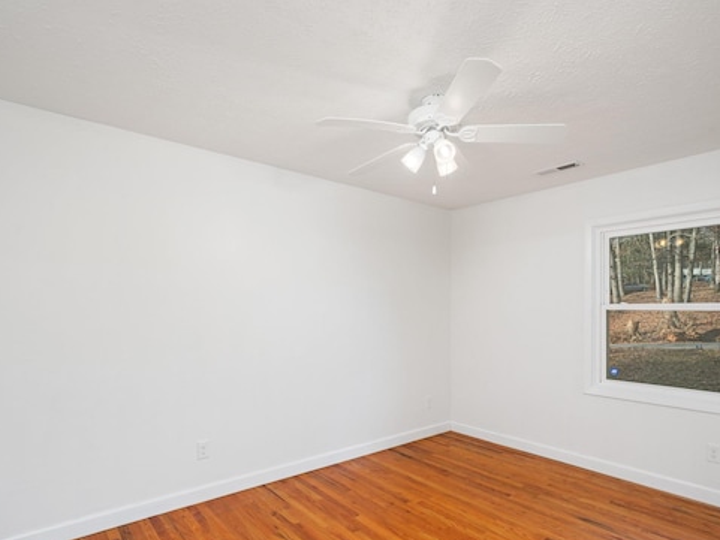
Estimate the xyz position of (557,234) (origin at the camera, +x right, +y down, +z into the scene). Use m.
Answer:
(1.79, -0.31, 3.68)

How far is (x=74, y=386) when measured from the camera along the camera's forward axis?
94.9 inches

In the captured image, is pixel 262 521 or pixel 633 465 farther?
pixel 633 465

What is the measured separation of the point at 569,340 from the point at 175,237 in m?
3.27

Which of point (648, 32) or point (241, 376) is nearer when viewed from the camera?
point (648, 32)

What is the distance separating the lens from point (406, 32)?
1694 mm

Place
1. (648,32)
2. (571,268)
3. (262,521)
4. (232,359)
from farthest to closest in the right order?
(571,268) > (232,359) > (262,521) > (648,32)

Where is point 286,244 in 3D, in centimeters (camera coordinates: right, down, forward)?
(-59, -19, 337)

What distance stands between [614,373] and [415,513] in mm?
2043

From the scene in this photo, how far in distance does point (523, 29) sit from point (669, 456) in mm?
3101

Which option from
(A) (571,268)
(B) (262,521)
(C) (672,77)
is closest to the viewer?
(C) (672,77)

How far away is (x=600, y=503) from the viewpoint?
106 inches

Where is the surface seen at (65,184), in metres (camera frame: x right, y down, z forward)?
(-1.70, -0.48, 2.48)

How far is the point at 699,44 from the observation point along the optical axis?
5.68 feet

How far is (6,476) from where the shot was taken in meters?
2.20

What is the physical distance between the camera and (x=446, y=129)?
210 centimetres

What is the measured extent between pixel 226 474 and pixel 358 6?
9.70ft

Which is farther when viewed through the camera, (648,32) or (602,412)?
(602,412)

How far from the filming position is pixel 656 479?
2.91 m

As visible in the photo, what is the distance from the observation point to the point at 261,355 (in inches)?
125

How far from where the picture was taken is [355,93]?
2.16 m

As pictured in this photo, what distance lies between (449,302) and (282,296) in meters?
2.03

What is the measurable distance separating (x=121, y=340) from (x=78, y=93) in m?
1.40
